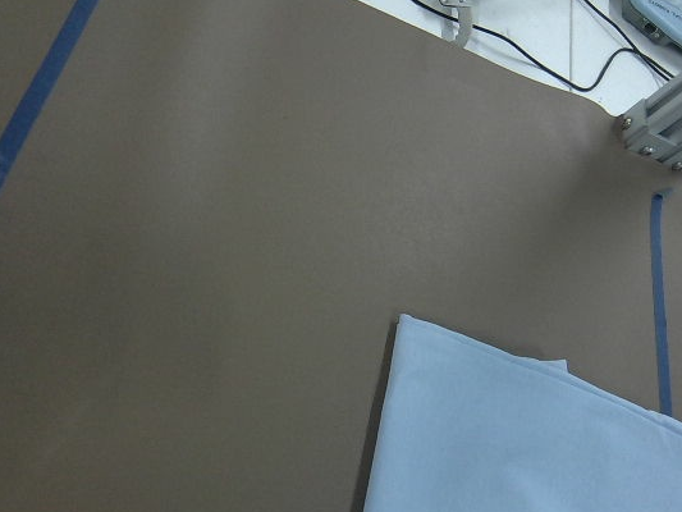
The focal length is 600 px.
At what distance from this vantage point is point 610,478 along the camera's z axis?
0.330 m

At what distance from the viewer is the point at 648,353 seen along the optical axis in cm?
37.6

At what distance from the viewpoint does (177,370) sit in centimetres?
27.4

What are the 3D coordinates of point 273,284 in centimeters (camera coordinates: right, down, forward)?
(-3.5, 1.5, 30.7)

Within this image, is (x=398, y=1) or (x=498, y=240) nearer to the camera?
(x=498, y=240)

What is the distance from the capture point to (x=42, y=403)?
25.1cm

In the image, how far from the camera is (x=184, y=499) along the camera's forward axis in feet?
0.834

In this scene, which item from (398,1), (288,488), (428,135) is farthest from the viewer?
(398,1)

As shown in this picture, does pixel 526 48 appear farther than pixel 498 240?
Yes

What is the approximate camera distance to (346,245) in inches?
13.04

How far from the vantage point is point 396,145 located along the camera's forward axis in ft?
1.219

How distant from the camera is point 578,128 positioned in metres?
0.436

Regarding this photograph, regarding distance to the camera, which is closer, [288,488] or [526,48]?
[288,488]

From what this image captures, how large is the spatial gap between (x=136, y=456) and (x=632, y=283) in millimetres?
326

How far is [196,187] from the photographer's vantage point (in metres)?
0.314

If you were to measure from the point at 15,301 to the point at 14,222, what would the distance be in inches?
1.49

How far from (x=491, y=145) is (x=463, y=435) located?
0.196 metres

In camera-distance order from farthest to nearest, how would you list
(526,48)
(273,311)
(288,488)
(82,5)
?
(526,48), (82,5), (273,311), (288,488)

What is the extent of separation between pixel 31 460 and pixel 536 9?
638mm

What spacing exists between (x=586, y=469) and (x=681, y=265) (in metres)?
0.182

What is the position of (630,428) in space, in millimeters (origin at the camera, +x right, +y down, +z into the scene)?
(174, 104, 348)

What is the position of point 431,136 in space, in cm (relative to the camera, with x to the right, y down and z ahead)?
(5.9, -7.7, 38.5)
